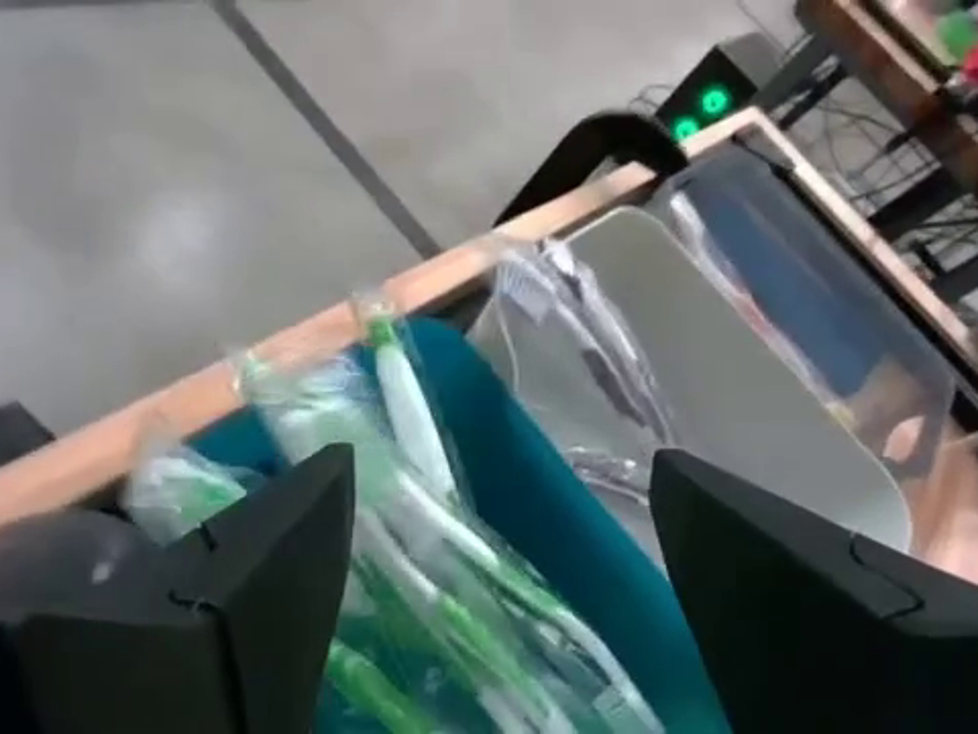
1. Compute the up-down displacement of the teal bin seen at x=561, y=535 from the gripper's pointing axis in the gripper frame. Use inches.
down 3
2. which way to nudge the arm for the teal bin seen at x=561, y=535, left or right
right
